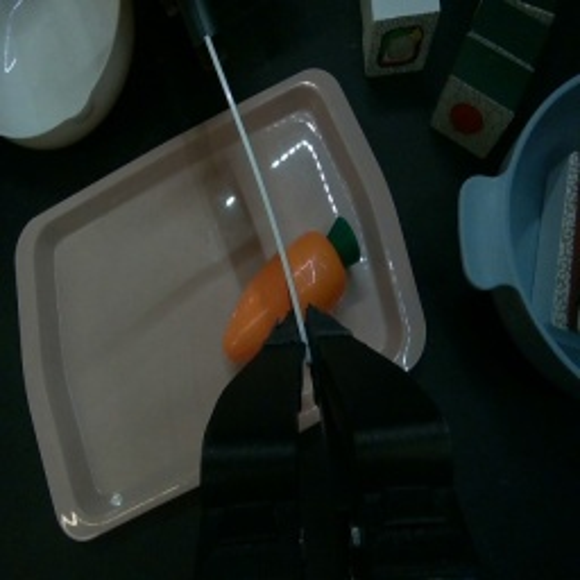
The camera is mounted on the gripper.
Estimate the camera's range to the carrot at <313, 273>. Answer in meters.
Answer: Around 0.181 m
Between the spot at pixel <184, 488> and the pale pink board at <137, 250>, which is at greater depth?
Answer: The pale pink board at <137, 250>
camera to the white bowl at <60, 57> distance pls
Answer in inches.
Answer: Around 9.5 in
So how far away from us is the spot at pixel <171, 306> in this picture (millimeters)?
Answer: Around 212 mm
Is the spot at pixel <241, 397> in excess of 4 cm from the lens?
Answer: Yes
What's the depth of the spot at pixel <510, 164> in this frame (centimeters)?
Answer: Around 15.9 cm
